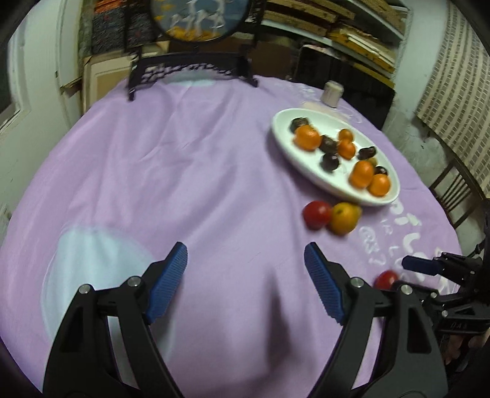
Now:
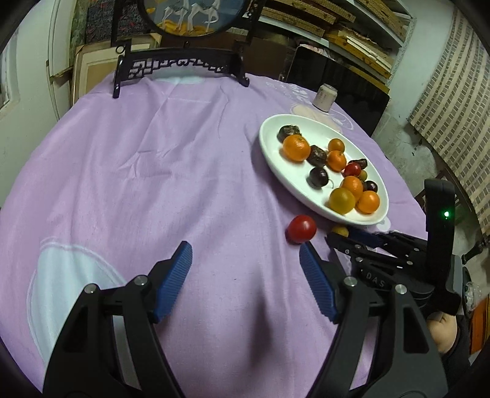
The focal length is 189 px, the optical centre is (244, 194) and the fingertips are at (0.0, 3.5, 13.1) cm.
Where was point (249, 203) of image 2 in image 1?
[268, 186]
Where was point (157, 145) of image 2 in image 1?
[177, 138]
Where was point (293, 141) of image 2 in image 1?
[304, 131]
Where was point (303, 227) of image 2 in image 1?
[318, 212]
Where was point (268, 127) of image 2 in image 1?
[280, 119]
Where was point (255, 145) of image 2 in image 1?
[269, 136]
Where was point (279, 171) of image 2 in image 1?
[293, 158]
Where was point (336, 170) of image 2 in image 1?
[347, 157]
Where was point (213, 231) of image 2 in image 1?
[234, 211]
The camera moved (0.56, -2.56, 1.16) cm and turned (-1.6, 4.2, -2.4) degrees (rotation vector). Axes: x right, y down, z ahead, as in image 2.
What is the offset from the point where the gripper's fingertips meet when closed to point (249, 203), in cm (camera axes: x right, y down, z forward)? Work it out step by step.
Match in image 1: (268, 186)
Lens distortion: small
Without the rotation = (268, 186) rotated by (1.6, -4.2, 2.4) degrees = (254, 181)
Disparity in y = 181 - 203 = -22 px
Pixels from centre = 181 - 194 = -13 px
Depth = (focal length * move down - pixels from centre * move ahead) / disparity = (189 * (-2.56) - (-13) * 1.16) / (-22) = (-483.84 - (-15.08)) / (-22) = -468.76 / (-22) = 21.3 cm
Right of the camera = (x - centre x) * depth / focal length = (249 - 244) * 21.3 / 189 = 0.6 cm
Down from the camera = (y - centre y) * depth / focal length = (203 - 194) * 21.3 / 189 = 1.0 cm
Offset = (right, down, depth) - fingertips = (0.6, 1.0, 21.3) - (0.0, 3.5, 13.1) = (0.6, -2.5, 8.2) cm
Between the fingers? no
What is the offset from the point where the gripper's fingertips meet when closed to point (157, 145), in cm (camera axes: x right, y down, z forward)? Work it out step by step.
Match in image 1: (177, 138)
Lens distortion: noticeable, but triangulation still works here
Without the rotation = (177, 138) rotated by (1.6, -4.2, 2.4) degrees = (163, 127)
Disparity in y = 127 - 145 = -18 px
Pixels from centre = 127 - 194 = -67 px
Depth = (focal length * move down - pixels from centre * move ahead) / disparity = (189 * (-2.56) - (-67) * 1.16) / (-18) = (-483.84 - (-77.72)) / (-18) = -406.12 / (-18) = 22.6 cm
Right of the camera: about -11.7 cm
Down from the camera: about -6.6 cm
Offset = (right, down, depth) - fingertips = (-11.7, -6.6, 22.6) - (0.0, 3.5, 13.1) = (-11.7, -10.1, 9.5) cm
Between the fingers? no
